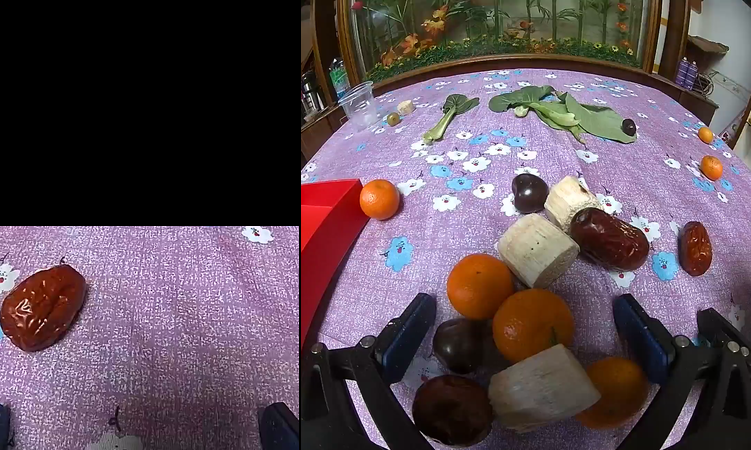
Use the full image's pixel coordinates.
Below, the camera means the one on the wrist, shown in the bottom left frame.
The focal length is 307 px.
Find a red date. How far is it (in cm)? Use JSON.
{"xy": [43, 306], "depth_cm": 12.0}
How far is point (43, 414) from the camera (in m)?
0.11
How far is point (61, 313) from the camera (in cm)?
12.5
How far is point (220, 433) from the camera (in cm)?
10.8
